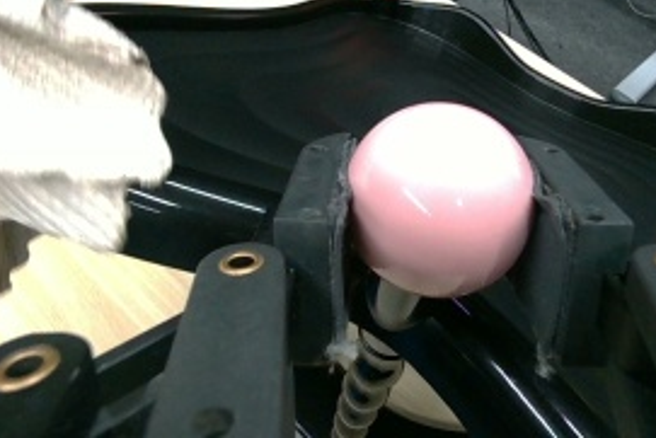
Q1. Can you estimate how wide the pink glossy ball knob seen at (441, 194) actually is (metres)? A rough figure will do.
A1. The physical width of the pink glossy ball knob seen at (441, 194) comes out to 0.03 m.

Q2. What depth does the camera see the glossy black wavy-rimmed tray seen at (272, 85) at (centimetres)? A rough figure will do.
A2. The glossy black wavy-rimmed tray seen at (272, 85) is at a depth of 23 cm.

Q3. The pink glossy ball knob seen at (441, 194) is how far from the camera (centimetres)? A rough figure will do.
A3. The pink glossy ball knob seen at (441, 194) is at a depth of 8 cm.

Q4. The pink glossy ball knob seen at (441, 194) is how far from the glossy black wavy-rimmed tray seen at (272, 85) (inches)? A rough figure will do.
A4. Measured in 3D, the distance from the glossy black wavy-rimmed tray seen at (272, 85) to the pink glossy ball knob seen at (441, 194) is 6 in.

